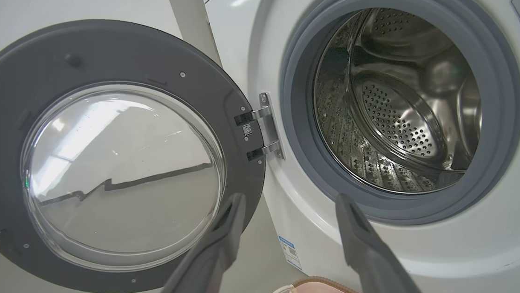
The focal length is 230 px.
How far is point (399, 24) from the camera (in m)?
0.46
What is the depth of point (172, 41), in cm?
32.1
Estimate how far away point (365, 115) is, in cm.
60.3
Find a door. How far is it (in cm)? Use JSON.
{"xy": [126, 47], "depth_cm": 29.9}
